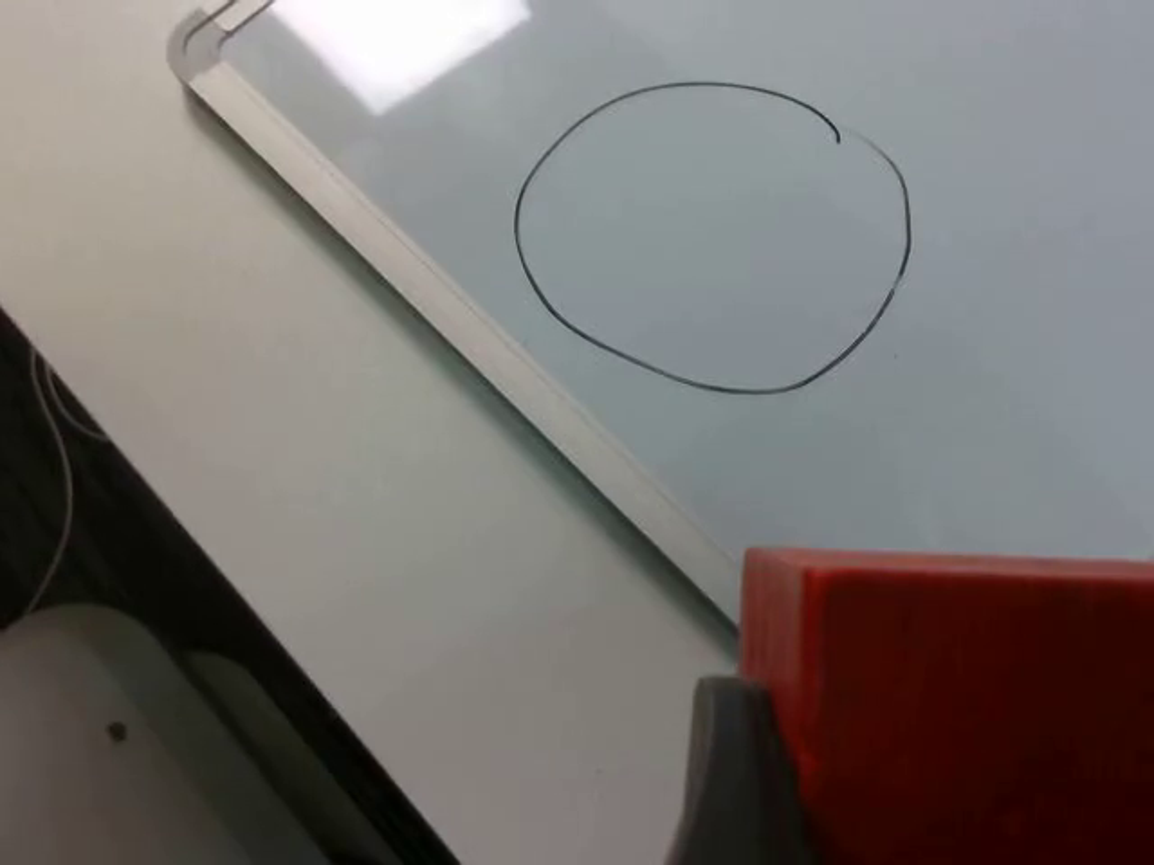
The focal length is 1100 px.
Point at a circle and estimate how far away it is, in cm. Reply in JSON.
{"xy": [713, 236], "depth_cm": 39.3}
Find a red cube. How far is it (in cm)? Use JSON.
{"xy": [956, 705], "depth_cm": 11.0}
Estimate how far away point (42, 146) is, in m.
0.429
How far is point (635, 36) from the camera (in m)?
0.424
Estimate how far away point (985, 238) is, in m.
0.386
